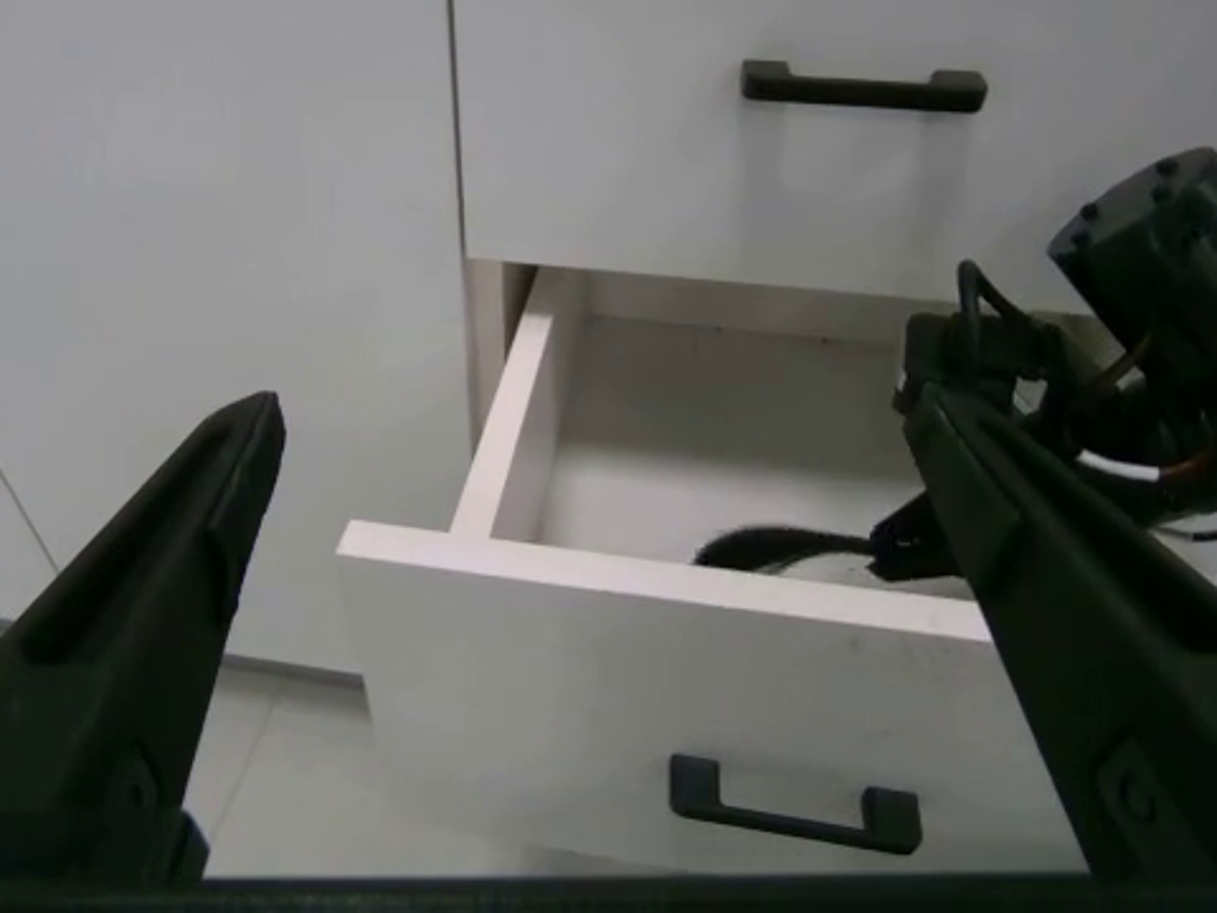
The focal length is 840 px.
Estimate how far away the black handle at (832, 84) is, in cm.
34.9
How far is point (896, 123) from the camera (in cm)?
37.7
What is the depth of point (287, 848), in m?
0.719
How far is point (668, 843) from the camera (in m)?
0.405
